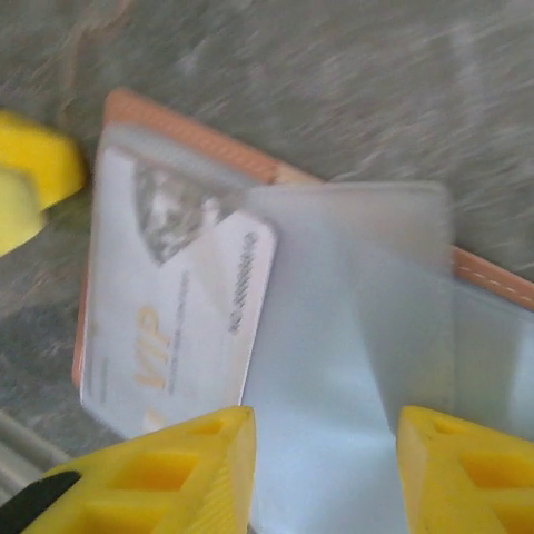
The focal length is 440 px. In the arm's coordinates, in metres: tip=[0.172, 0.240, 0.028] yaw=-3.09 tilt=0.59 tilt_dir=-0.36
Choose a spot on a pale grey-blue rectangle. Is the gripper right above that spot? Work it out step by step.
Pale grey-blue rectangle: pixel (356, 289)
Spot straight below the gripper: (344, 411)
Error right in the image: about 0.003 m
Error up in the image: about 0.030 m
Image right, in the arm's axes = (cos(yaw), sin(yaw)) = (cos(-3.09), sin(-3.09)) = (-0.999, -0.052)
Image up, in the arm's axes = (-sin(yaw), cos(yaw)) = (0.052, -0.999)
Move = error right * image right + error up * image up = 0.003 * (-0.999, -0.052) + 0.030 * (0.052, -0.999) = (-0.001, -0.030) m
New position = tip + move = (0.172, 0.240) + (-0.001, -0.030) = (0.171, 0.210) m
Length of the move = sqrt((-0.001)^2 + (-0.030)^2) = 0.030 m
Lined up (within 0.02 m)? 0.030 >= 0.02, so no
